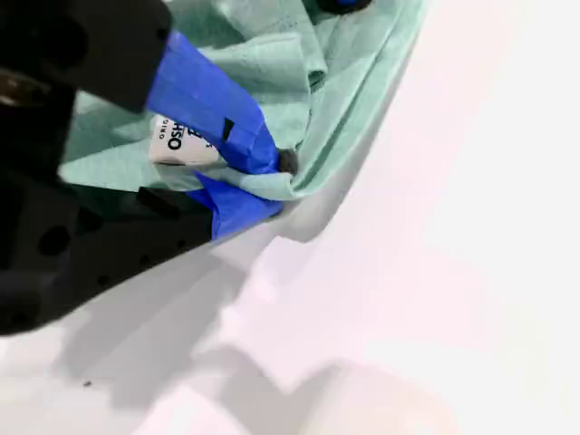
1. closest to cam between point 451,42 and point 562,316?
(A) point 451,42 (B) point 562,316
(B) point 562,316
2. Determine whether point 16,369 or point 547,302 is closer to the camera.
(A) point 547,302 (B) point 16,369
(A) point 547,302
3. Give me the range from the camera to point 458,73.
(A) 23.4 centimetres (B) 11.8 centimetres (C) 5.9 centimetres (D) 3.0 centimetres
(B) 11.8 centimetres
